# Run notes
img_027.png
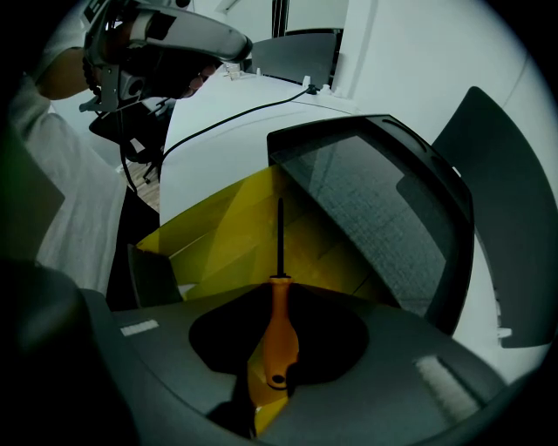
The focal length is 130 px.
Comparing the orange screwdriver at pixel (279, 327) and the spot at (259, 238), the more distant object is the spot at (259, 238).
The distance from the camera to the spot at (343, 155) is 5 in.
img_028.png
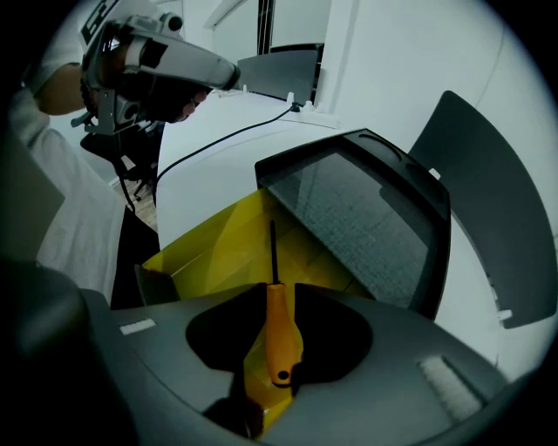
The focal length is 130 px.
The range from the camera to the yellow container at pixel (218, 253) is 6 in.
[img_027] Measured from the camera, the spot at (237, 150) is 8 in away.
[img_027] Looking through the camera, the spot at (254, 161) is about 8 in away.
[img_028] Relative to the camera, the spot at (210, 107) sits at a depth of 20 in.
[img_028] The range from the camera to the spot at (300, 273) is 5 in.
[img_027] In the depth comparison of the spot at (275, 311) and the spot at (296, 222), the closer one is the spot at (275, 311).
